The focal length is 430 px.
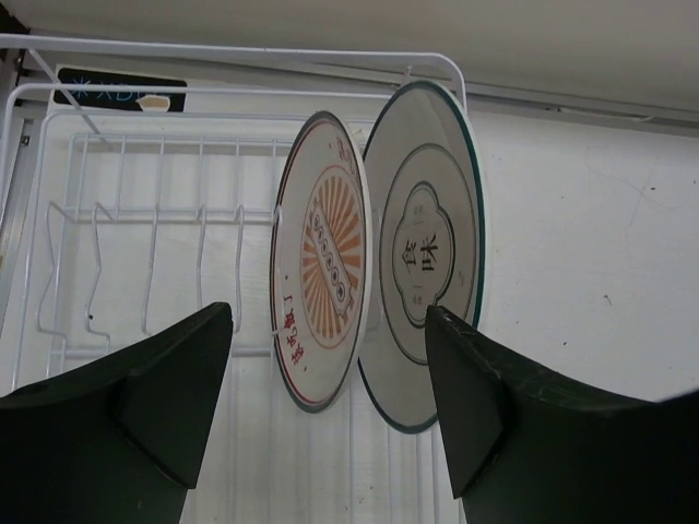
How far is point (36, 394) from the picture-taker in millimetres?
71

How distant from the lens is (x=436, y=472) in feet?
1.122

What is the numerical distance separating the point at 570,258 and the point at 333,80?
26.9 cm

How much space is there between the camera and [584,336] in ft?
1.221

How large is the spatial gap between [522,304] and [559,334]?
42 mm

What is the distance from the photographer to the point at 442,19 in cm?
33.7

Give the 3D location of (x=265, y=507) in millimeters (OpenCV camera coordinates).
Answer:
(-58, 185, 327)

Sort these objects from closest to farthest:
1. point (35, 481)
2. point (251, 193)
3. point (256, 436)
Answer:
point (35, 481) < point (256, 436) < point (251, 193)

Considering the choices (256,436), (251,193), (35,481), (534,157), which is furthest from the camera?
(534,157)

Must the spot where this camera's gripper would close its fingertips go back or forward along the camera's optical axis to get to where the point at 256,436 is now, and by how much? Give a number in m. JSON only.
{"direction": "forward", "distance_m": 0.186}

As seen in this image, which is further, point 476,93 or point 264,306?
point 476,93

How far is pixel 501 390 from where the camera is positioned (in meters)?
0.076

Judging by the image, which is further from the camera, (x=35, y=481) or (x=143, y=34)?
(x=143, y=34)

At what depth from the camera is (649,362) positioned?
37.4cm

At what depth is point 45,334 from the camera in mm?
334

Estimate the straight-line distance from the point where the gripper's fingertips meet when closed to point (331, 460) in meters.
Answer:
0.232

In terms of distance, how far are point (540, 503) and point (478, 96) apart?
0.404m

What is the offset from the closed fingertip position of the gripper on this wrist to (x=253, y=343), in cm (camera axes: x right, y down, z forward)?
(-6.5, 4.6, 19.7)

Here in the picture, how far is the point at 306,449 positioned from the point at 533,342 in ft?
0.691

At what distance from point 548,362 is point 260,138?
317mm

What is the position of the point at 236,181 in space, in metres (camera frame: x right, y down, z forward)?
(-0.090, -0.072, 0.367)

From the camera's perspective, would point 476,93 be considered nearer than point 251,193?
No

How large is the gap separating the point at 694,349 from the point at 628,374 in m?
0.069

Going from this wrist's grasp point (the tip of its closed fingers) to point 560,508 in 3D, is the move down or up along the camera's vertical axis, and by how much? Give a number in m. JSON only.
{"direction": "down", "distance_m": 0.018}

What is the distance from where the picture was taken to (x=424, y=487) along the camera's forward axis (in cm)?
34.0

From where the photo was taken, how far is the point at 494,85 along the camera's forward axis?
404mm

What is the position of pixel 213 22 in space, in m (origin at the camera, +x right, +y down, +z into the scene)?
(-0.109, -0.207, 0.361)
